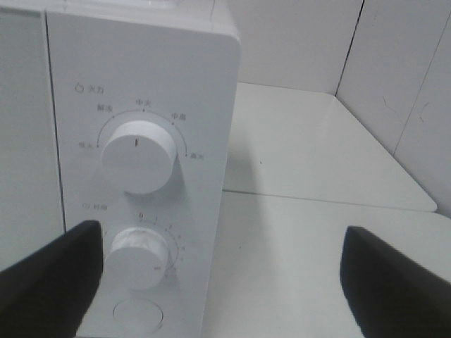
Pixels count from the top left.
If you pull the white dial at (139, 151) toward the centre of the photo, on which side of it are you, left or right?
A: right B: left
A
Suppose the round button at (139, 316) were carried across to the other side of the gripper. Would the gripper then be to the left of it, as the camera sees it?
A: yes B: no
A
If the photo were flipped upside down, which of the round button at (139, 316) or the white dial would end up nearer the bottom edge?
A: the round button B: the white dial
B
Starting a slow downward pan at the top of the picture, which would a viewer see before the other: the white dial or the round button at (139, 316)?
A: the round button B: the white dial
B
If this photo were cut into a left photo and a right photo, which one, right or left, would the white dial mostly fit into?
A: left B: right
A
